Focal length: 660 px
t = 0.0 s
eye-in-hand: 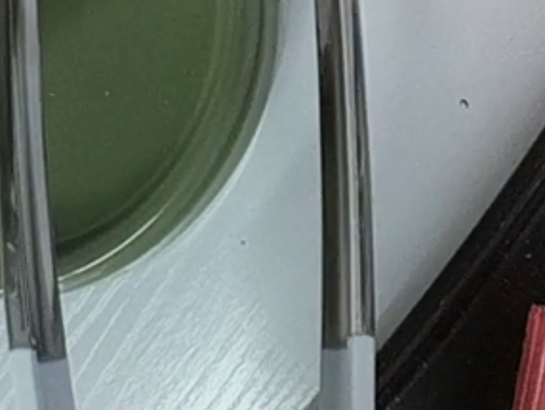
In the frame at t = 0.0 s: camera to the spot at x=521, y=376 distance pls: 0.167 m
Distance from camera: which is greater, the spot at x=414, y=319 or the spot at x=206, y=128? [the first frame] the spot at x=206, y=128
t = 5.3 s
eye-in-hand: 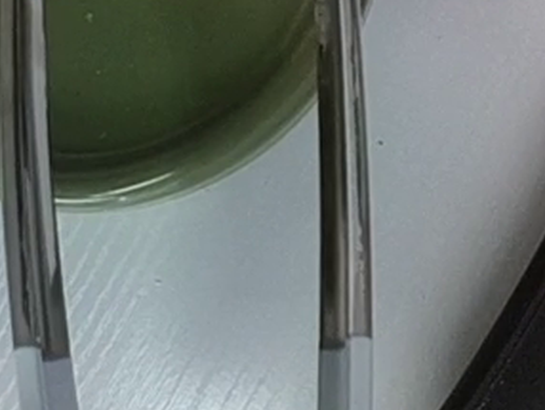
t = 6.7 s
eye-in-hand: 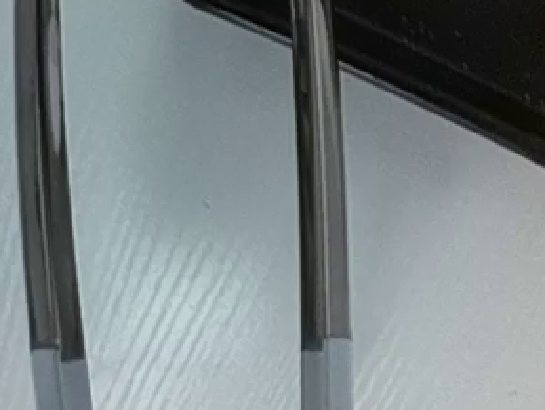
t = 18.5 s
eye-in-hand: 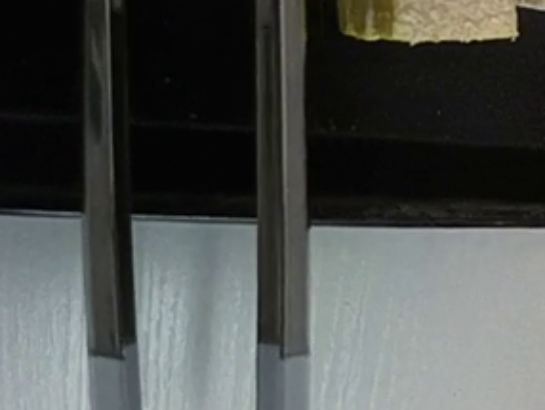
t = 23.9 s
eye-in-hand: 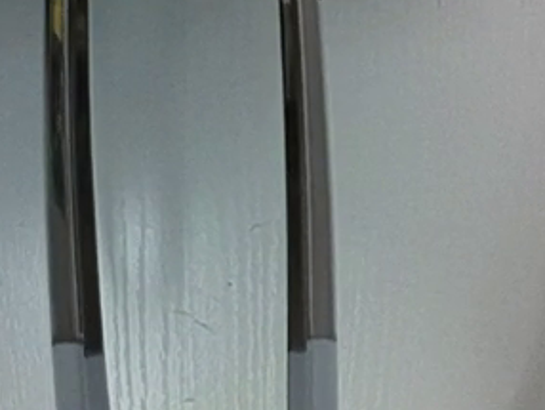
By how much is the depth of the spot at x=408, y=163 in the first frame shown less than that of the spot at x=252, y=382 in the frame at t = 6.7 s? 0.032 m
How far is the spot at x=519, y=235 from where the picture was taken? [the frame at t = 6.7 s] 0.200 m
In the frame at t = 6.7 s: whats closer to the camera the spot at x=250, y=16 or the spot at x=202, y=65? the spot at x=250, y=16
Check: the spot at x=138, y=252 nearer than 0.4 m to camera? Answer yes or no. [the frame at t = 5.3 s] yes
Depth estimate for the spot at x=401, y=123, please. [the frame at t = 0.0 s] 0.176 m
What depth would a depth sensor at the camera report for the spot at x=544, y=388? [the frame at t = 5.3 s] 0.172 m
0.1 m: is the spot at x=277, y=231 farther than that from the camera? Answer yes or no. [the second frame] yes
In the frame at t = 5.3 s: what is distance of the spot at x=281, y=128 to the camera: 0.165 m
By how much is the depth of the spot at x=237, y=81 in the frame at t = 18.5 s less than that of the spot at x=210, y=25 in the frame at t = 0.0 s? 0.036 m
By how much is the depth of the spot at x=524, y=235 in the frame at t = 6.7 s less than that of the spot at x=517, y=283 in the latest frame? 0.036 m
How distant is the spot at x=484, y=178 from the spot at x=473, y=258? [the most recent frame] 0.029 m
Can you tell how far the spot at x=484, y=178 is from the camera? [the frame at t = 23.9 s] 0.220 m
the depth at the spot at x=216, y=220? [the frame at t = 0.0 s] 0.185 m
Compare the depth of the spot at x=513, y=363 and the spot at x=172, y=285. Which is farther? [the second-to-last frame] the spot at x=513, y=363
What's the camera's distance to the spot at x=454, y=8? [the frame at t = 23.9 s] 0.201 m
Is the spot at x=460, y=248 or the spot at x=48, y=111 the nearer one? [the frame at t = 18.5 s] the spot at x=48, y=111
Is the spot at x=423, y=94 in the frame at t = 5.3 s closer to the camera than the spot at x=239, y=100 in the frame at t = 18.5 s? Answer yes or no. no
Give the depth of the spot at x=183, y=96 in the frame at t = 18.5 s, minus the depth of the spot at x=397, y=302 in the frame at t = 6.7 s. -0.063 m
